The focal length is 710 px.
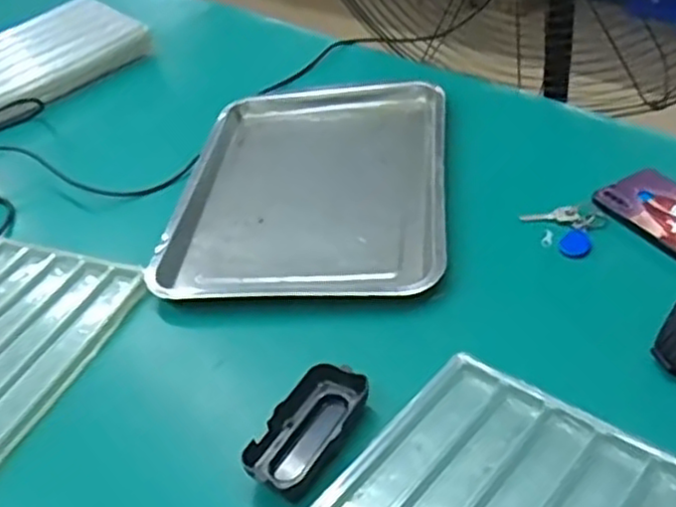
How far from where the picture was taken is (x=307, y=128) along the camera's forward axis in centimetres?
87.3

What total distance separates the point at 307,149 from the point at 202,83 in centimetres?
39.6

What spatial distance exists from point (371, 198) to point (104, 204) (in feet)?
1.053

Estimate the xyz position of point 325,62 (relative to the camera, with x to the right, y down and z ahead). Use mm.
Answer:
(-17, -268, 993)

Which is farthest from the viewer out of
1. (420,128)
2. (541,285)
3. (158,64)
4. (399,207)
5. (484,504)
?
(158,64)

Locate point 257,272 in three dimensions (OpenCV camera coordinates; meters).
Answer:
(-0.078, 0.019, 0.694)

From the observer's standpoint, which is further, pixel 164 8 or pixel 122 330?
pixel 164 8

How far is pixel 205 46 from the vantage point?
3.864 ft

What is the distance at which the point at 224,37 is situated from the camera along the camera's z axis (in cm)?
117.3

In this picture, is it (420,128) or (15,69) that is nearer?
(420,128)

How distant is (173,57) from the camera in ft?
3.762

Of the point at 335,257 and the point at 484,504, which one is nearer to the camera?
the point at 484,504

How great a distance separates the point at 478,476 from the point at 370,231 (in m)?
0.297

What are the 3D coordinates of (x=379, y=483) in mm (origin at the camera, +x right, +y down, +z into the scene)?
(29, 160, 495)

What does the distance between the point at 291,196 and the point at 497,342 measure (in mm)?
278

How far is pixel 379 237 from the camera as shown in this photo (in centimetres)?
71.0

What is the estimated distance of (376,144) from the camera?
0.836m

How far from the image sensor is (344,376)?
54.9 cm

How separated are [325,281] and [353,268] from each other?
1.25 inches

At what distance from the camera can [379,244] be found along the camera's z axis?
2.304 feet

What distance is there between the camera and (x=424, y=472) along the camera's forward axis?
0.497 metres

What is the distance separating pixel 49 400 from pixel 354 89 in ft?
1.730

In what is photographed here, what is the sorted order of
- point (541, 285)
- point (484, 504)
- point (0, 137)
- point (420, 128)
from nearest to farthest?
1. point (484, 504)
2. point (541, 285)
3. point (420, 128)
4. point (0, 137)
